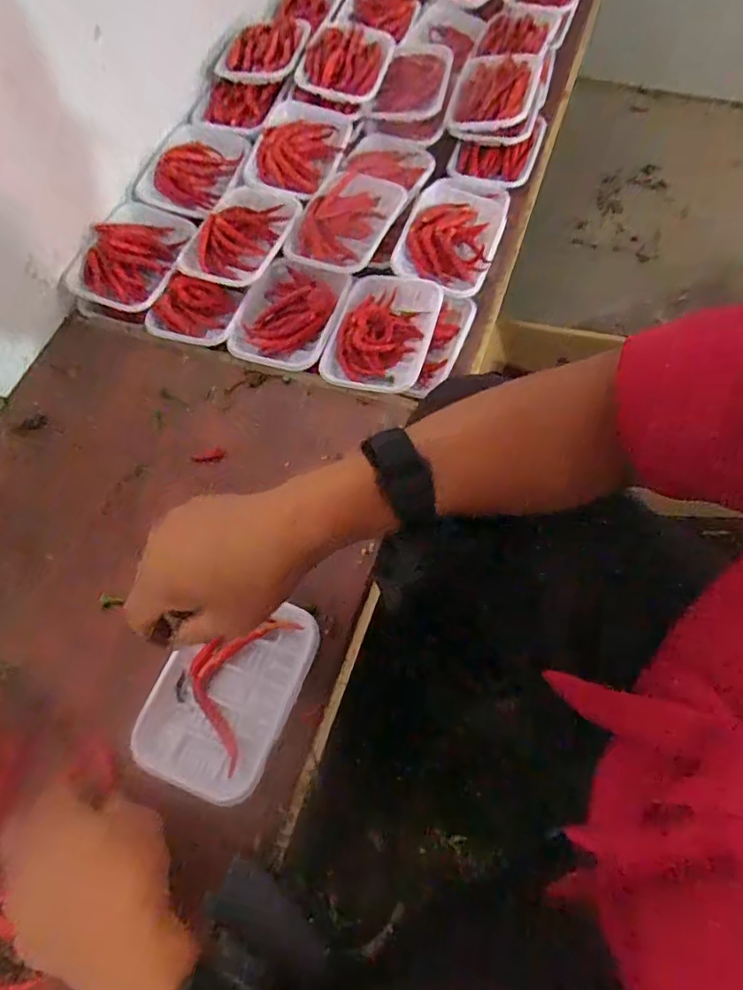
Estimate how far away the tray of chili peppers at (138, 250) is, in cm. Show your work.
Edges: (155, 207), (100, 305)
Actual size ≈ 11.9 cm
Size in the image = √((155 - 100)² + (305 - 207)²) = 112 px
Focal length ≈ 560 px
Depth = focal length × actual size / size in the image = 560 × 11.9 / 112 = 59.5 cm
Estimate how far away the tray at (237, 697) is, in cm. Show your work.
Edges: (289, 603), (197, 798)
Actual size ≈ 15.5 cm
Size in the image = √((289 - 197)² + (798 - 603)²) = 216 px
Depth = focal length × actual size / size in the image = 560 × 15.5 / 216 = 40.2 cm
